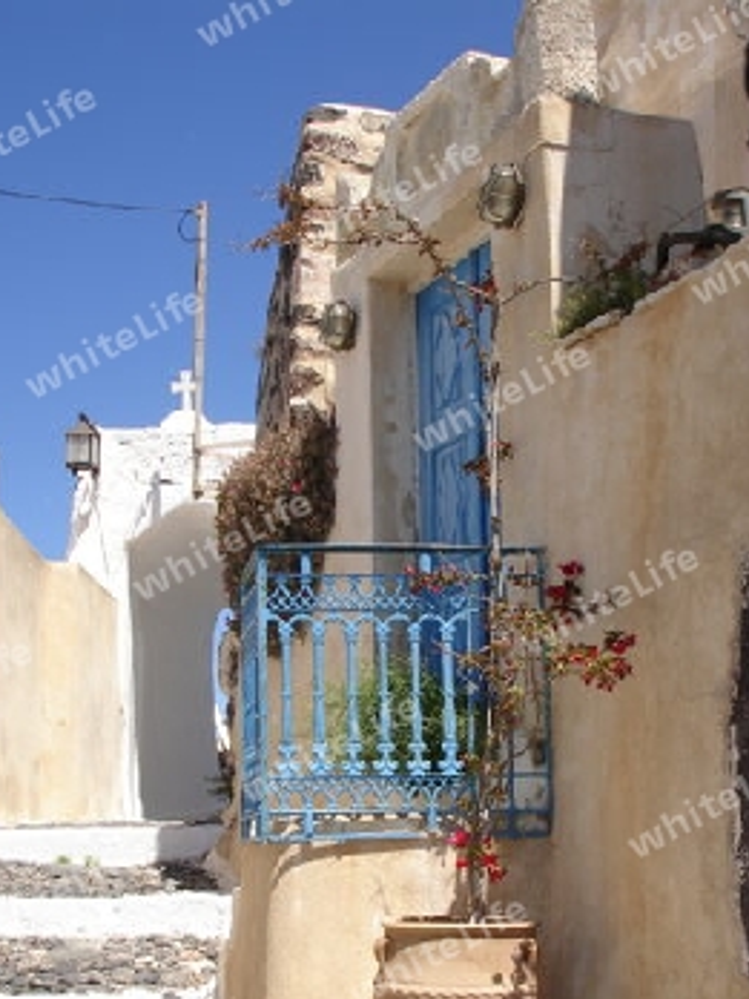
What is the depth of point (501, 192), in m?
6.500
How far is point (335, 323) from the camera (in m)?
8.344
